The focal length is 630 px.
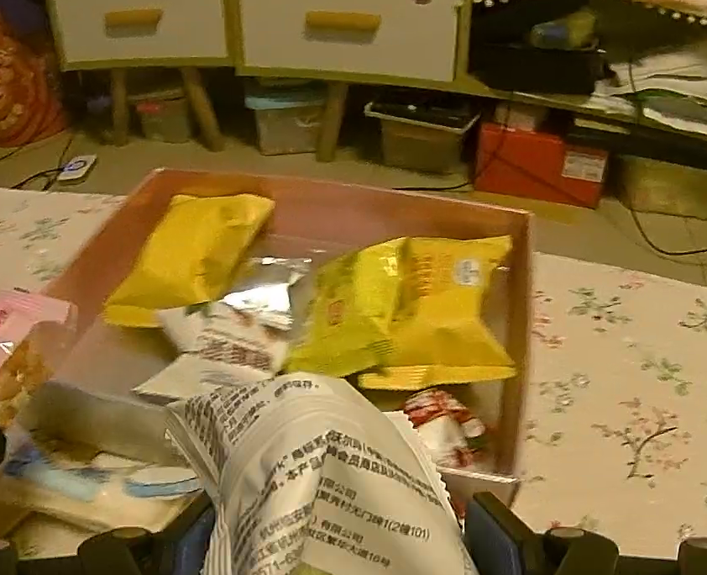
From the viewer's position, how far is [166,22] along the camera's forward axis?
101.8cm

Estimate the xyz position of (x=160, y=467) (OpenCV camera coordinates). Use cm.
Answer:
(-8.5, 7.8, 25.7)

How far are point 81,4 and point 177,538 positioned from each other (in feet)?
3.897

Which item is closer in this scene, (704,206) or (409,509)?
(409,509)

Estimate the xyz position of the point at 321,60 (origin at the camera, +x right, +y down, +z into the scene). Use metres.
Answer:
(-0.053, -0.384, 1.009)

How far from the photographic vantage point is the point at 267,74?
104.6 centimetres

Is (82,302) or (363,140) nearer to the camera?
(82,302)

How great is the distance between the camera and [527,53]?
900 millimetres

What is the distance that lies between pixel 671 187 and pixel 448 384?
0.916 metres

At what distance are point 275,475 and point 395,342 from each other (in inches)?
7.77

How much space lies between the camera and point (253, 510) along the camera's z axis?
0.324 ft

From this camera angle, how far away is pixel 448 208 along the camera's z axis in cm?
37.9

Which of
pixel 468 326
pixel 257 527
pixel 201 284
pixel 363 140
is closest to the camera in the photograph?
pixel 257 527

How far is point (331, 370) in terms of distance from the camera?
0.298 m

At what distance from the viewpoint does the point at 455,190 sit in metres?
1.097

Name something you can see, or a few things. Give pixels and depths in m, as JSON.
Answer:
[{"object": "white bag", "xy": [325, 494], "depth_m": 0.104}]

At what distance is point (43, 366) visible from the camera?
0.683ft

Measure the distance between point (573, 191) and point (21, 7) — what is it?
1.149 metres
